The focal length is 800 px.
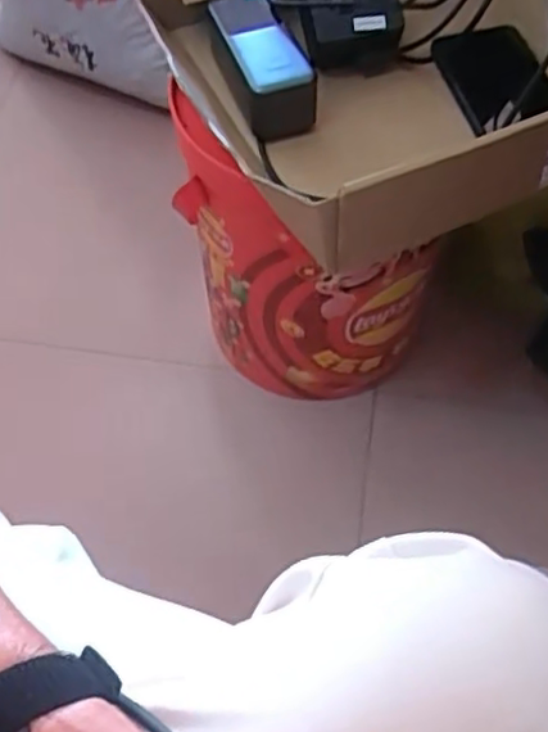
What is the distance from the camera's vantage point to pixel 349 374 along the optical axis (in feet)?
2.838

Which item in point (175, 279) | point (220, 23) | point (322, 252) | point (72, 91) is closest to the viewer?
point (322, 252)

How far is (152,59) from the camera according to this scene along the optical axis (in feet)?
3.318

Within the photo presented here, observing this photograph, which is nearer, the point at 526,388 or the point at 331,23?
the point at 331,23

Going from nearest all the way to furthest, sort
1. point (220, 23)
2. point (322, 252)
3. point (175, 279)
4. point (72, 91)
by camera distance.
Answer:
point (322, 252), point (220, 23), point (72, 91), point (175, 279)

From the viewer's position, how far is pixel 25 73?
1.195 metres

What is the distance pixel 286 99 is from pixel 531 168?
18.8 centimetres

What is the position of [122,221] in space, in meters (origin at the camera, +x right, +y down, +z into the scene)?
(-0.253, -0.241, 1.318)

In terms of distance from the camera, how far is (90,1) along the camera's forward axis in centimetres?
97.4

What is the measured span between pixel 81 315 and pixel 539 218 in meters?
0.907

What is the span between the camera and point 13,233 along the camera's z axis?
4.784 feet

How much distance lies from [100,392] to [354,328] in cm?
33.1

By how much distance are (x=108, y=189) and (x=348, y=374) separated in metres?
0.621

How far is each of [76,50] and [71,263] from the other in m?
0.459

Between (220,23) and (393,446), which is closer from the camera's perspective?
(220,23)

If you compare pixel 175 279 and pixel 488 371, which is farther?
pixel 175 279

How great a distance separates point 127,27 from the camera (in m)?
0.982

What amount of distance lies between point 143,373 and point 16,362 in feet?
0.494

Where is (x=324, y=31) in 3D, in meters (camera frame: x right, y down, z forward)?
(0.041, -0.273, 0.639)

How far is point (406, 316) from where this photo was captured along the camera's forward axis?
0.821 meters

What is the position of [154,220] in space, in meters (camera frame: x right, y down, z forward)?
(-0.194, -0.237, 1.283)

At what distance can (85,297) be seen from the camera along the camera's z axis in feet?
4.773

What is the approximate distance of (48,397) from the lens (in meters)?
0.947
